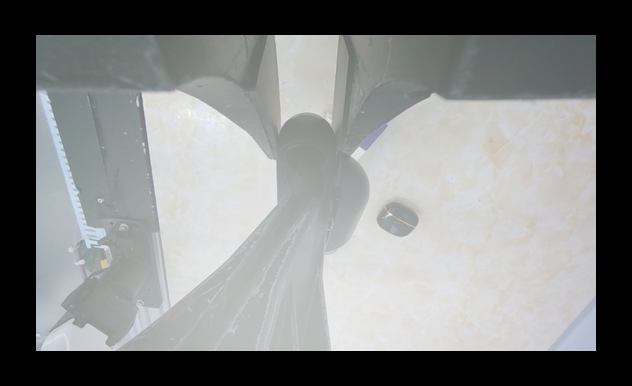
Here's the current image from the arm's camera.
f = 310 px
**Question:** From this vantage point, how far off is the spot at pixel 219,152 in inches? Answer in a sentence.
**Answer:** From the look of it, the spot at pixel 219,152 is 16.2 in from the camera.

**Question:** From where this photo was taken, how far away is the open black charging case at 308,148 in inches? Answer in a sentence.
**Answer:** The open black charging case at 308,148 is at a depth of 4.6 in.

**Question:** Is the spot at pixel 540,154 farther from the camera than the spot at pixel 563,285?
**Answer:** nope

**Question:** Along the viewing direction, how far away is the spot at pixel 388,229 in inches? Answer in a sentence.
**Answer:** From where the picture was taken, the spot at pixel 388,229 is about 17.1 in away.

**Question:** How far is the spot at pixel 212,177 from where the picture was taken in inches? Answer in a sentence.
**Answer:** In camera coordinates, the spot at pixel 212,177 has a depth of 17.0 in.

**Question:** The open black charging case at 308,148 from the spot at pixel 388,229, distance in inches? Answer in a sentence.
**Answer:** A straight line from the open black charging case at 308,148 to the spot at pixel 388,229 would be 13.4 in long.

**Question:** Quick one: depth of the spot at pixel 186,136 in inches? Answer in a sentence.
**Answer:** The spot at pixel 186,136 is at a depth of 15.9 in.

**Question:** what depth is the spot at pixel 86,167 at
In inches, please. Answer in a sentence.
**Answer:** The range from the camera to the spot at pixel 86,167 is 16.8 in.

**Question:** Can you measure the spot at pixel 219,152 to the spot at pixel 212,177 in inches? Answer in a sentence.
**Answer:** Taking depth into account, the spot at pixel 219,152 and the spot at pixel 212,177 are 1.6 in apart.

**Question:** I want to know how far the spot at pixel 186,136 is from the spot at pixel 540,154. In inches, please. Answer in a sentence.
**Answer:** The estimated distance from the spot at pixel 540,154 to the spot at pixel 186,136 is 17.8 in.

